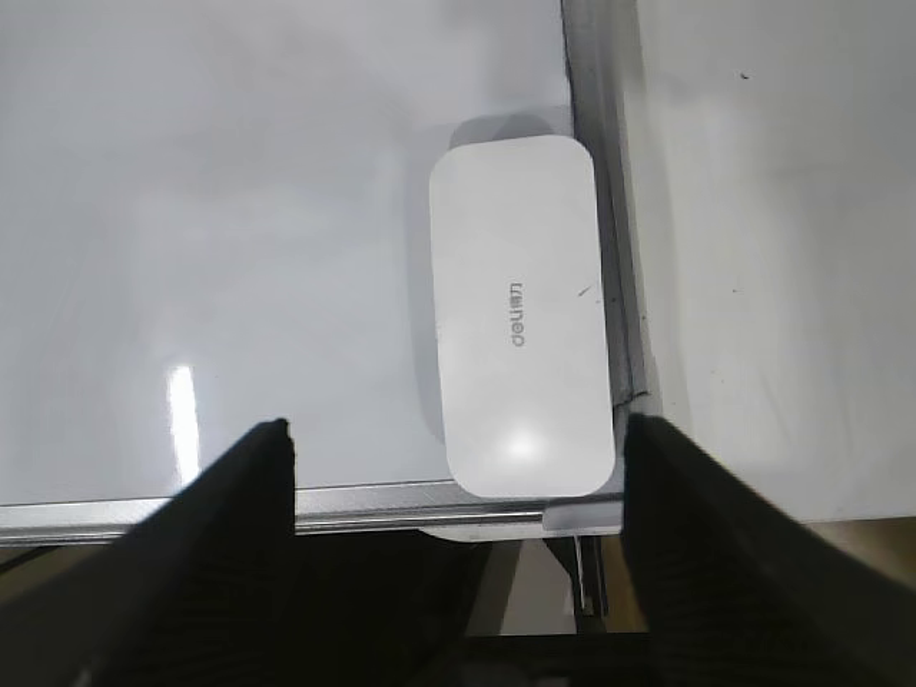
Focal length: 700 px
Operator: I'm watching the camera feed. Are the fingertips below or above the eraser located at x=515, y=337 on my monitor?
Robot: Below.
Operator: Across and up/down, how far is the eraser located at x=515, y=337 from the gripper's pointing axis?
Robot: Right: 0.025 metres / down: 0.042 metres.
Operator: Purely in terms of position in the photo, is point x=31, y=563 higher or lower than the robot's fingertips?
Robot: Lower.
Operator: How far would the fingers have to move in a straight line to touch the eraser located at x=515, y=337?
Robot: About 0.143 metres.
